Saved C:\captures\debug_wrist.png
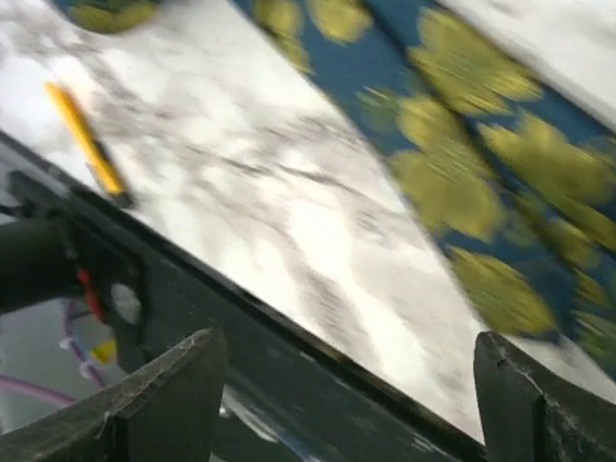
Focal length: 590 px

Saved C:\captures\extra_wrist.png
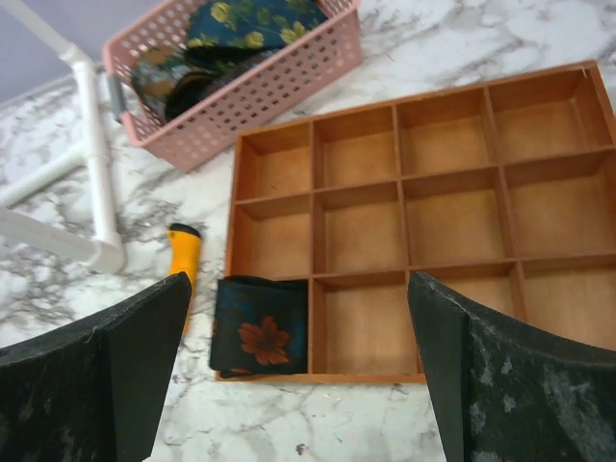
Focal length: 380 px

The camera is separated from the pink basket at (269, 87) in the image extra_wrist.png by 42.4 cm.
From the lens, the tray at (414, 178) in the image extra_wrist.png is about 33.7 cm away.
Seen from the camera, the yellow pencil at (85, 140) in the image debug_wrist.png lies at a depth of 38.6 cm.
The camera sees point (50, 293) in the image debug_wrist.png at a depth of 44.0 cm.
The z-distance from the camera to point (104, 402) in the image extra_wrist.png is 8.9 cm.
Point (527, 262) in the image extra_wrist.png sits 28.9 cm from the camera.
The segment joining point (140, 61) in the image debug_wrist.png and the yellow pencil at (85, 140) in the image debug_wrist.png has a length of 8.1 cm.
